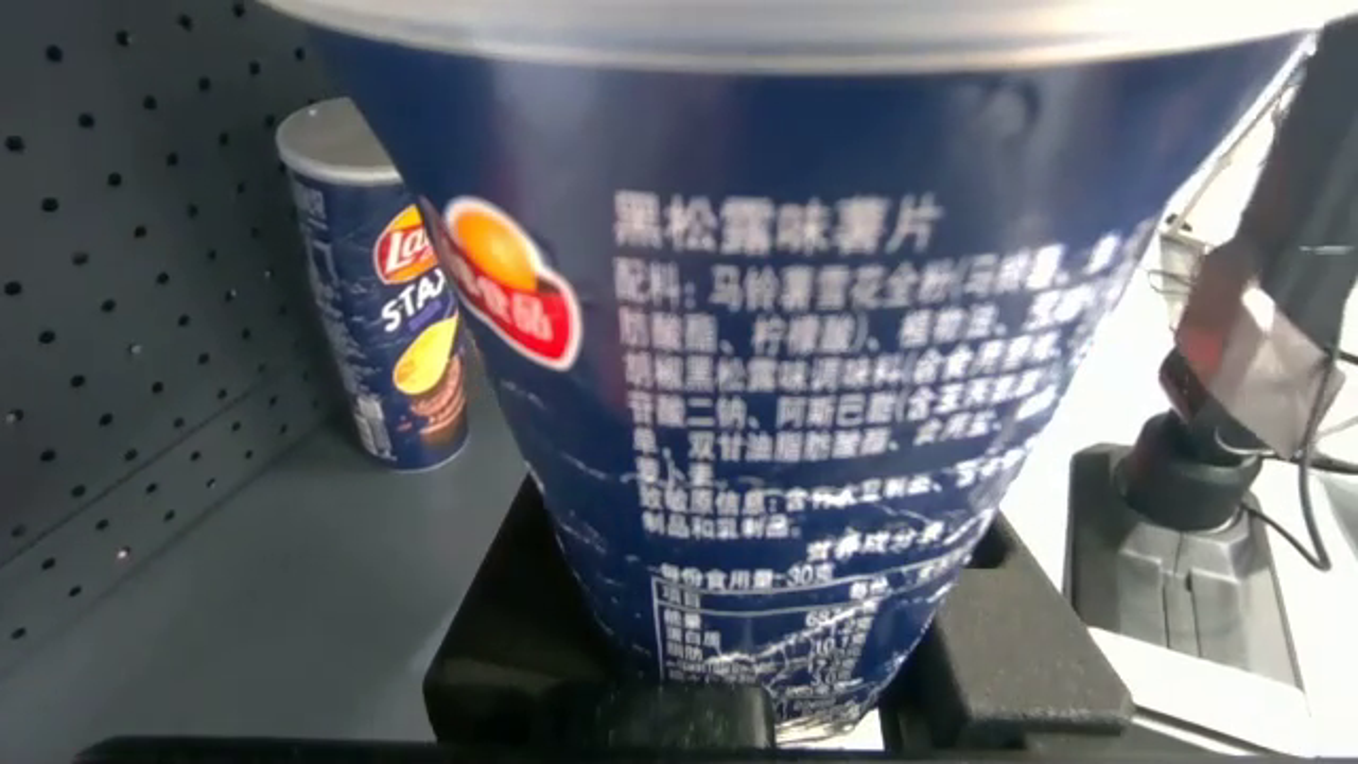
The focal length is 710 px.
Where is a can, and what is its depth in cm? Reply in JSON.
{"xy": [385, 296], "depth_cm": 33.8}
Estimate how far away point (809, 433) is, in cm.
4.6
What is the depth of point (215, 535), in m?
0.385
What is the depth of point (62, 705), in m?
0.314
